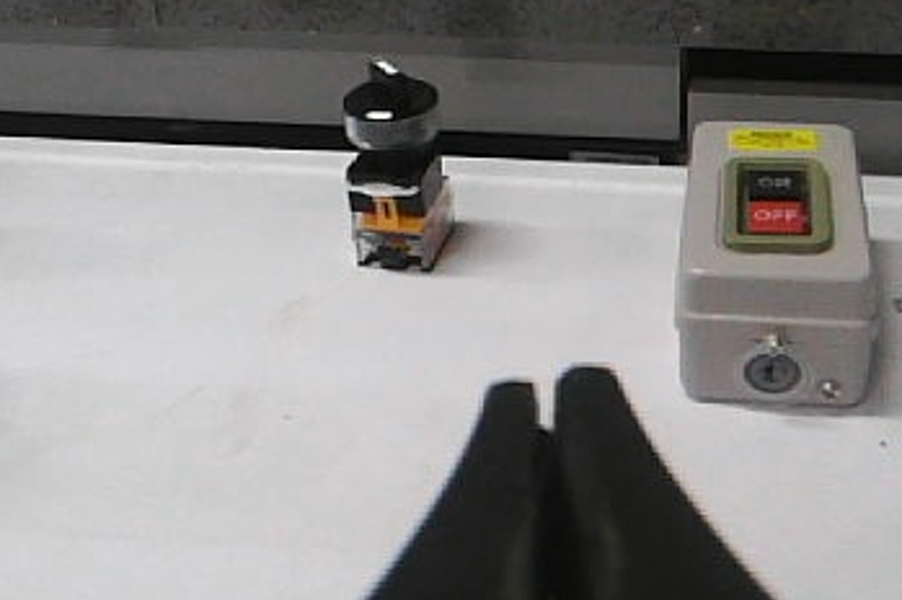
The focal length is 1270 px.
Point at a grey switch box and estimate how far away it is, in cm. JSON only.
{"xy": [774, 296], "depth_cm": 37.3}
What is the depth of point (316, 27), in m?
0.525
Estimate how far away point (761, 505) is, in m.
0.357
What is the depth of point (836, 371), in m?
0.382
